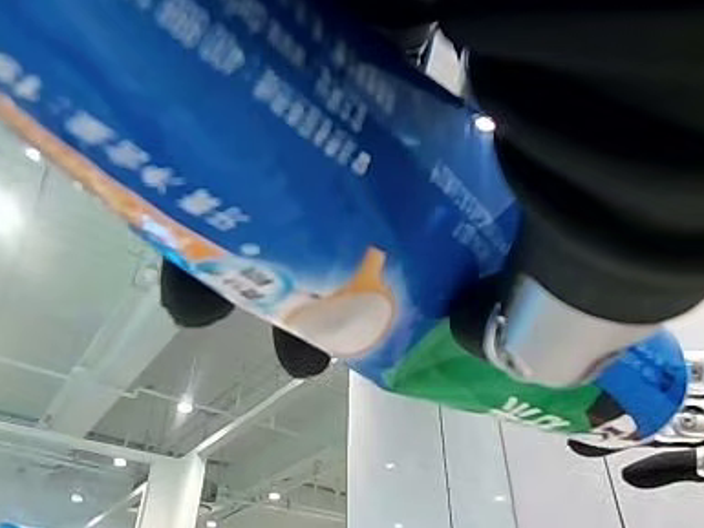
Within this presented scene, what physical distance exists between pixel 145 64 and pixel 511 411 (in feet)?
0.350

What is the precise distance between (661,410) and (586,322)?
7.1 cm

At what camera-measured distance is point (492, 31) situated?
62 mm

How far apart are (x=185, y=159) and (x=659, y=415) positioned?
0.125 meters

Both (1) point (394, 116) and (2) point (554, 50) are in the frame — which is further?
(1) point (394, 116)

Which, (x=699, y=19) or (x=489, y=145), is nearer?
(x=699, y=19)

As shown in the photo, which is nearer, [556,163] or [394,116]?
[556,163]

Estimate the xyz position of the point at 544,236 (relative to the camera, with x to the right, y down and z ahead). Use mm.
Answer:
(27, -4, 79)

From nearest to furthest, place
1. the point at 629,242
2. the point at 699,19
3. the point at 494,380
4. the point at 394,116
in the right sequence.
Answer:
the point at 699,19, the point at 629,242, the point at 394,116, the point at 494,380

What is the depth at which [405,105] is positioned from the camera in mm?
94

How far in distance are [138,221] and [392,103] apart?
0.150 feet

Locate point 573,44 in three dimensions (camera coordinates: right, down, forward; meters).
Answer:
(0.021, -0.021, 0.056)

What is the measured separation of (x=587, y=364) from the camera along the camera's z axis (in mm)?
93

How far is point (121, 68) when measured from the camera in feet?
0.245

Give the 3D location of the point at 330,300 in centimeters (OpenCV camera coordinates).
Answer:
(-0.4, 0.7, 10.8)

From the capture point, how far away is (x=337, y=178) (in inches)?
3.69

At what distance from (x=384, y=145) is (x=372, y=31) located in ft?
0.057

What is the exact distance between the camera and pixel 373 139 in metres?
0.093

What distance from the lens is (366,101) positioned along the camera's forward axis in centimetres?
9.0

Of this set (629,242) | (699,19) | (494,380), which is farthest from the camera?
(494,380)

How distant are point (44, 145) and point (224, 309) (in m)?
0.057

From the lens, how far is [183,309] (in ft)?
0.419

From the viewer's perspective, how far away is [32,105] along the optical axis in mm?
78
